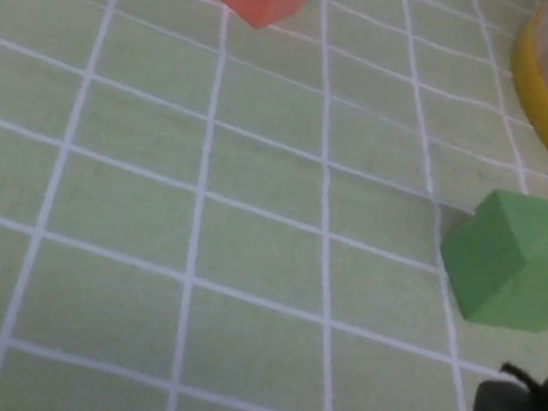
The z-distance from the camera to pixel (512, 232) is 28 cm.
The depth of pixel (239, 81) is 32 cm.
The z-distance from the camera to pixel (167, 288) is 23 cm.
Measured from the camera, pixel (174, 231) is 25 cm away.
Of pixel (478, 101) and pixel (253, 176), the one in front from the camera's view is pixel (253, 176).
